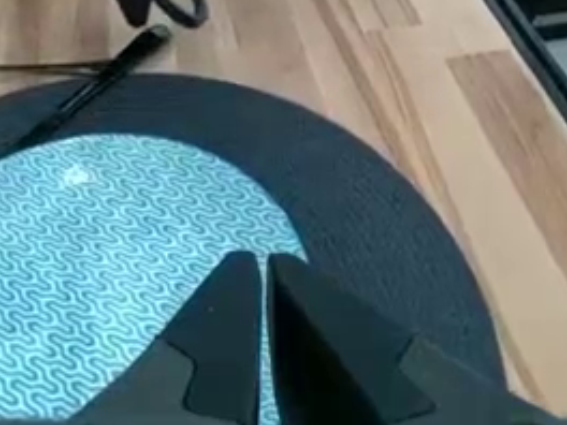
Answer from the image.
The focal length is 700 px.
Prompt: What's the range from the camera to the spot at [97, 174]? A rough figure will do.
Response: 0.38 m

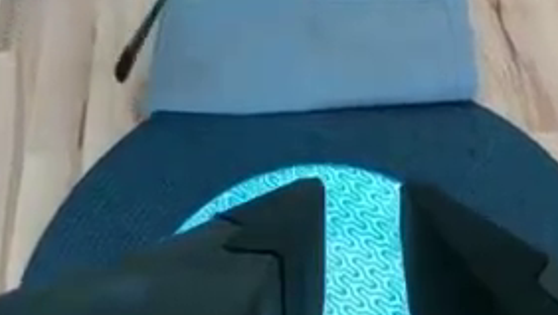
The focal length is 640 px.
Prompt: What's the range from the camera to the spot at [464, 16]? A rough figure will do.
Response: 0.47 m

